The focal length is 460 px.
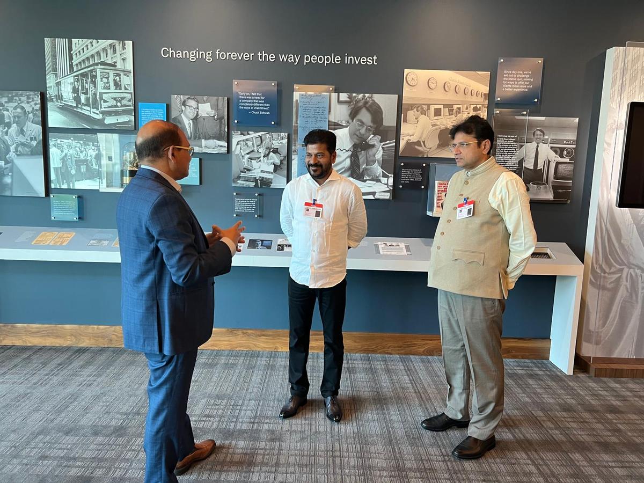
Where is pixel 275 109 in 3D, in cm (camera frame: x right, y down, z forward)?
(-36, -102, 359)

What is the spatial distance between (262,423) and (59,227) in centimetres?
236

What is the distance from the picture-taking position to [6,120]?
142 inches

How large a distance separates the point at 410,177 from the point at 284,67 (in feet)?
4.27

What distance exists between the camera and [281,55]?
3.55m

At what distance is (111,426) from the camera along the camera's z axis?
8.65 feet

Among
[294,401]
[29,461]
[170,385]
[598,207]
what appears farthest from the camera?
[598,207]

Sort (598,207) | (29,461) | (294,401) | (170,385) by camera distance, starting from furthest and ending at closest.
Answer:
(598,207), (294,401), (29,461), (170,385)

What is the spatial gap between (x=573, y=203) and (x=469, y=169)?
1764 mm

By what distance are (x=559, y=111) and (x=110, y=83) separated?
3467 mm

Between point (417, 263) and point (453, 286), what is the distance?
987mm

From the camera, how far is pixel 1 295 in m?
3.84

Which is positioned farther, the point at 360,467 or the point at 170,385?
the point at 360,467

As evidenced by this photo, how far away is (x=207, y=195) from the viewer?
12.2 feet

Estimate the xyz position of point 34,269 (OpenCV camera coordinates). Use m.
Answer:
(-2.37, 0.23, 3.82)

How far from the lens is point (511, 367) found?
367 cm

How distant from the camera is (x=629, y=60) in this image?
3.32 meters

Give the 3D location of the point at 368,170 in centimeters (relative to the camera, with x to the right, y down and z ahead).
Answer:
(37, -55, 365)

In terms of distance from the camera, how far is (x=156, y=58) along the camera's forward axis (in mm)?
3553

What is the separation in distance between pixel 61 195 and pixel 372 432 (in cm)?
295

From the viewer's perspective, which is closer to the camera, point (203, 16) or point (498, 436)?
point (498, 436)

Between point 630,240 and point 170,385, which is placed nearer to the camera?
point 170,385

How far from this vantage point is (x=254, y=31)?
3531 mm
